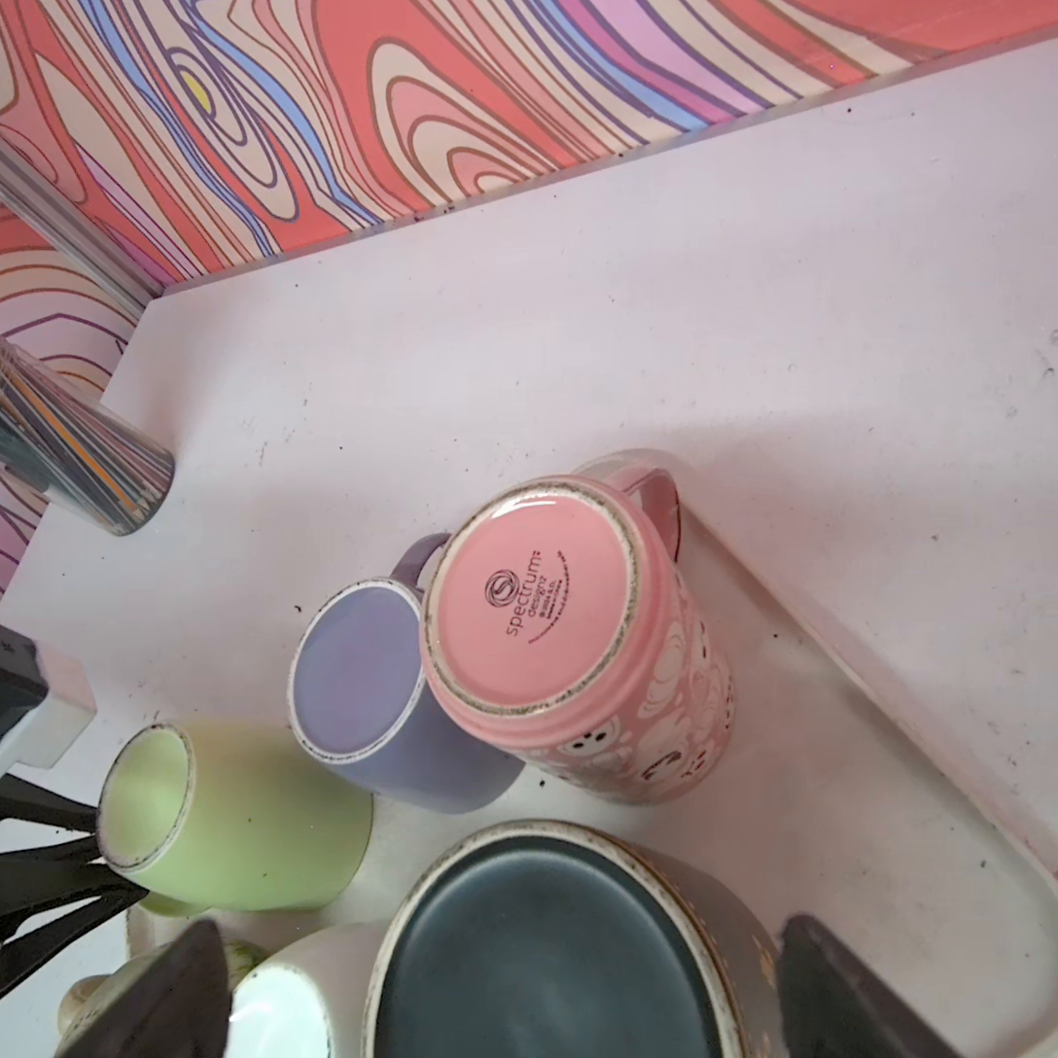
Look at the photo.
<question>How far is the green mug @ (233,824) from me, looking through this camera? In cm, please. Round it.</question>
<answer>27 centimetres</answer>
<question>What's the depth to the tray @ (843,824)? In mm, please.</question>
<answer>239 millimetres</answer>
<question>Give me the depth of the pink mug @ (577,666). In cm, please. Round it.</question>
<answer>19 centimetres</answer>
